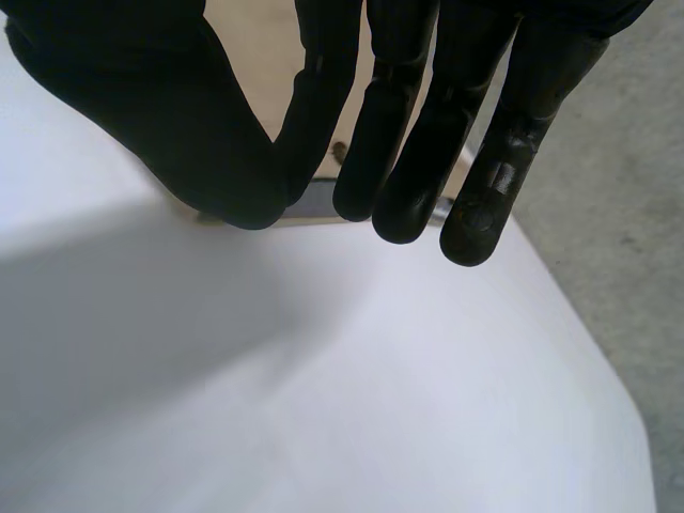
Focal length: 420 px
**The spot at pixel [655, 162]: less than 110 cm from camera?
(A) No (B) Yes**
(B) Yes

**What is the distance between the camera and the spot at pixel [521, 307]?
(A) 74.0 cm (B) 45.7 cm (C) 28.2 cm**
(B) 45.7 cm

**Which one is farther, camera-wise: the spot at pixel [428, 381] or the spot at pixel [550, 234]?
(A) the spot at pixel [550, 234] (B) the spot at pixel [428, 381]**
(A) the spot at pixel [550, 234]

